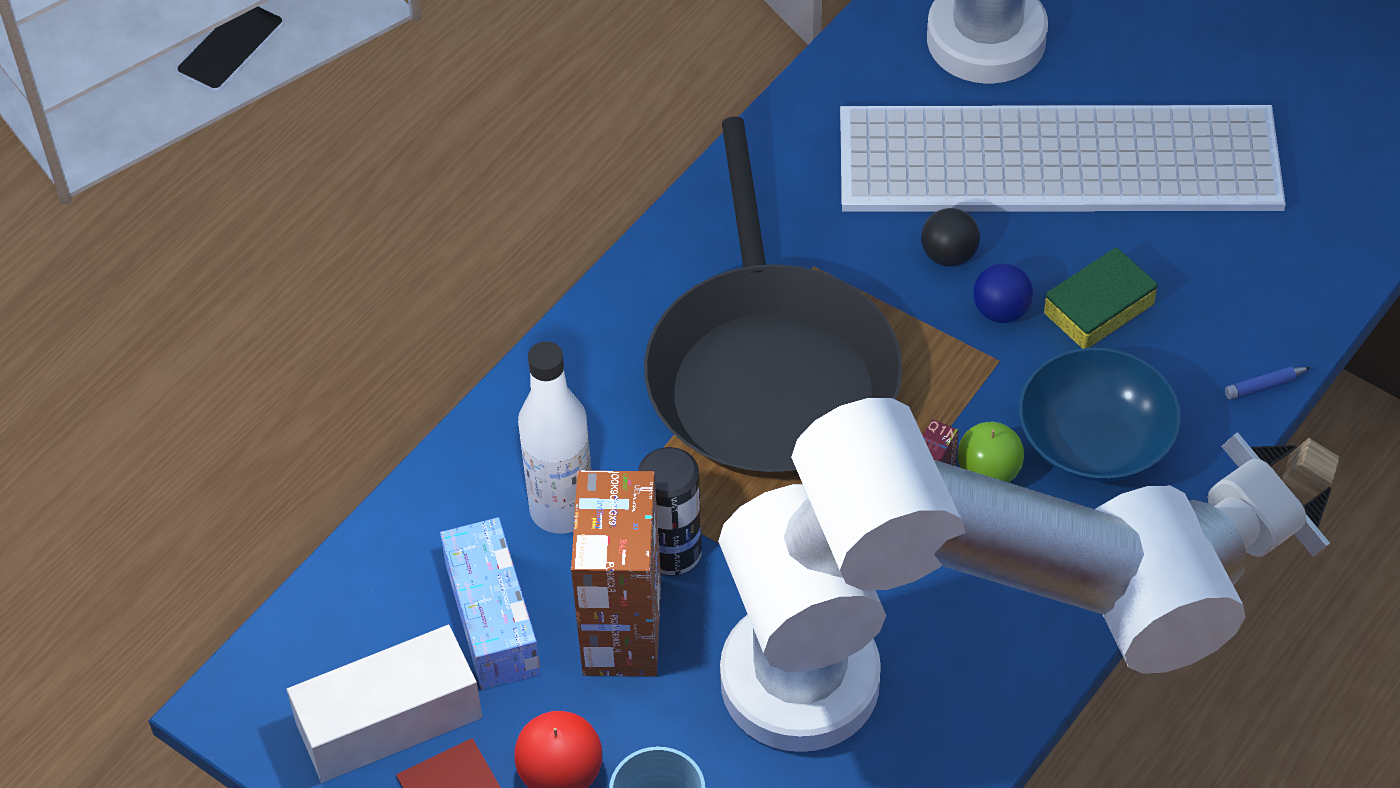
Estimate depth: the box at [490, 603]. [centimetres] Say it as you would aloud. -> Two hundred forty-seven centimetres.
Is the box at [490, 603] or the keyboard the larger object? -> The keyboard.
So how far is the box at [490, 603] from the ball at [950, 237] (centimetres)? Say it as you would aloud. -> Fifty-nine centimetres.
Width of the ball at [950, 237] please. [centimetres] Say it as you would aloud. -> Five centimetres.
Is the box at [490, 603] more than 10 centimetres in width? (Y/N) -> N.
